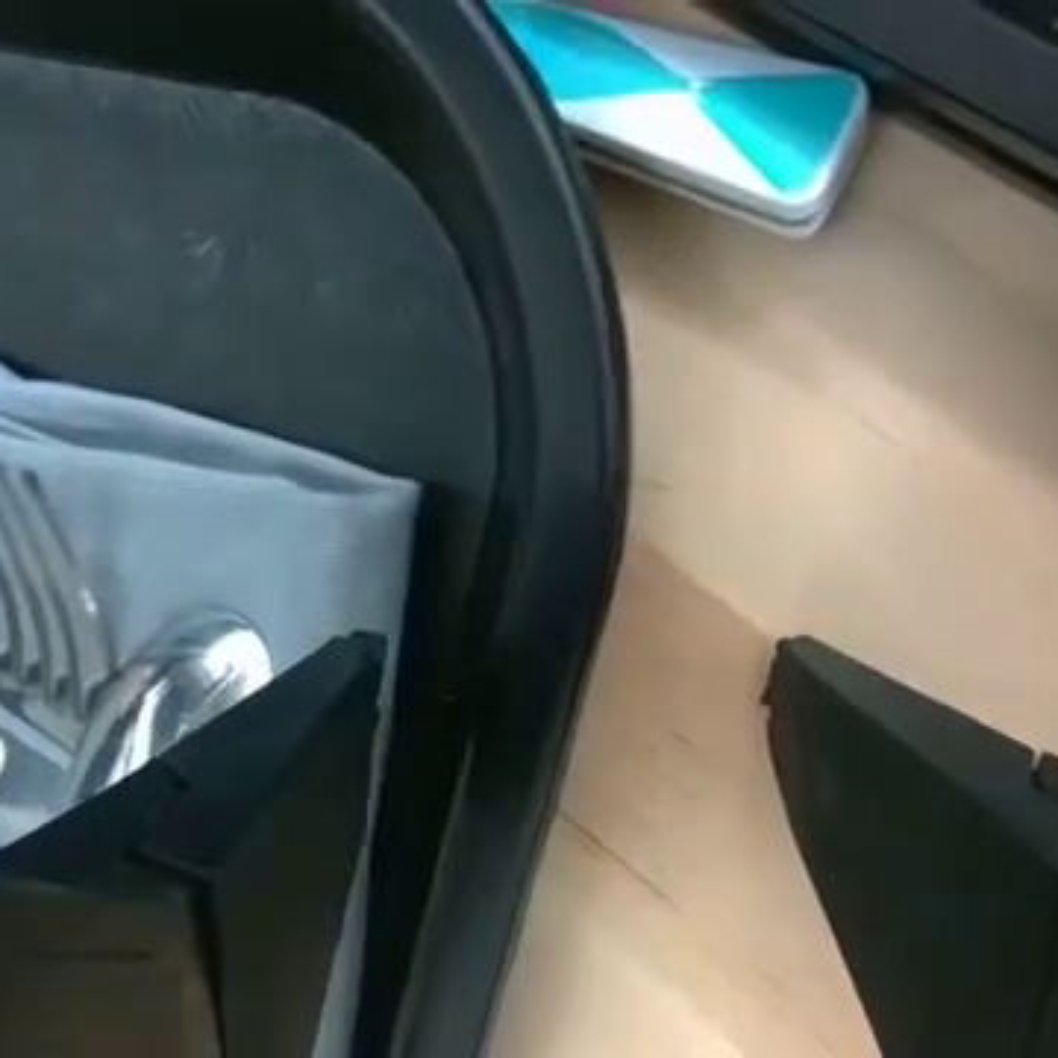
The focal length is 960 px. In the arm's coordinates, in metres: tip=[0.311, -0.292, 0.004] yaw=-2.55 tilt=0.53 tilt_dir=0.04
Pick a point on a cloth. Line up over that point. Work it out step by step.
Cloth: pixel (98, 559)
Going straight down, the gripper lands at: (595, 684)
Error right in the image ≈ -0.075 m
Error up in the image ≈ 0.011 m
Image right, in the arm's axes = (cos(yaw), sin(yaw)) = (cos(-2.55), sin(-2.55)) = (-0.830, -0.558)
Image up, in the arm's axes = (-sin(yaw), cos(yaw)) = (0.558, -0.830)
Move = error right * image right + error up * image up = -0.075 * (-0.830, -0.558) + 0.011 * (0.558, -0.830) = (0.068, 0.033) m
Goal = tip + move = (0.311, -0.292) + (0.068, 0.033) = (0.379, -0.259) m
Length of the move = sqrt(0.068^2 + 0.033^2) = 0.076 m
Lined up before moving (within 0.02 m)? 0.076 >= 0.02, so no
